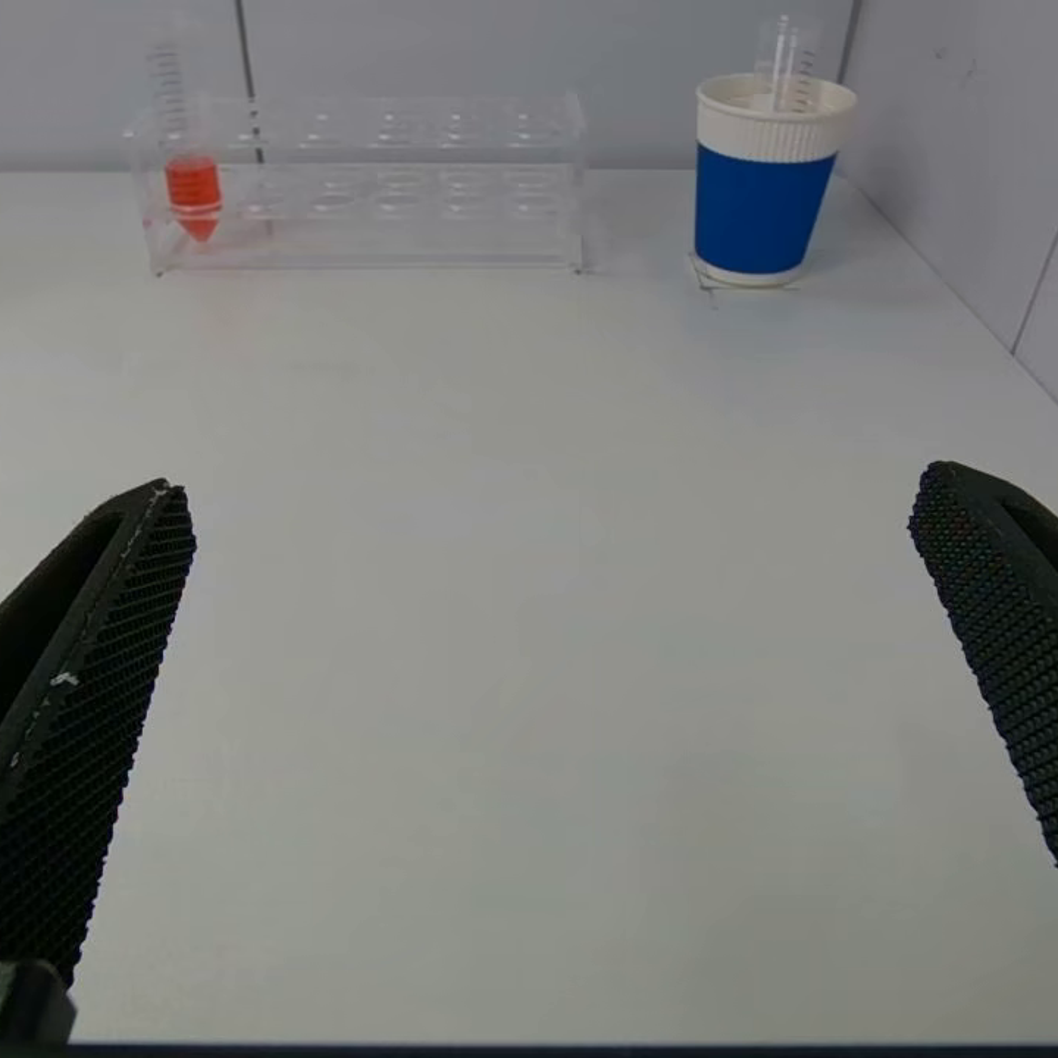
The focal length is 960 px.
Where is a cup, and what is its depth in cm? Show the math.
Location: (769, 149)
Opposite edges: (773, 284), (776, 111)
Span in pixels = √((776 − 773)² + (284 − 111)²) = 173 px
Actual span ≈ 8.7 cm
Depth = focal length × actual span ÷ span in pixels = 960 × 8.7 ÷ 173 = 48.3 cm
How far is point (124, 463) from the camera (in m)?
0.38
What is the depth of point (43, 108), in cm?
64.6
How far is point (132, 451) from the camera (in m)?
0.39
